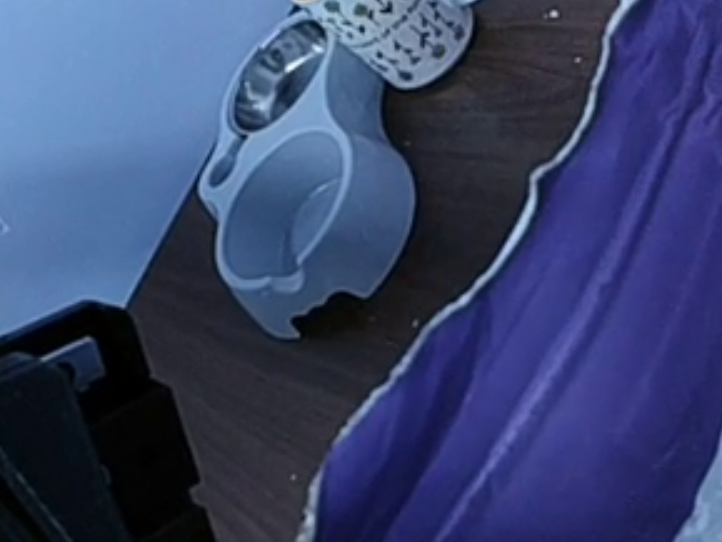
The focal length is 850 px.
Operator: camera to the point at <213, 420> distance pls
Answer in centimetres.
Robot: 61.9cm
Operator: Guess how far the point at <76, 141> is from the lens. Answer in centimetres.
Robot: 79.1cm
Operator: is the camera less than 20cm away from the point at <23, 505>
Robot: yes
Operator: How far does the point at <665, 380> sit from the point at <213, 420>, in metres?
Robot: 0.557m
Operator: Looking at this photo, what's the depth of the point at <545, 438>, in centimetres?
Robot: 8.9cm
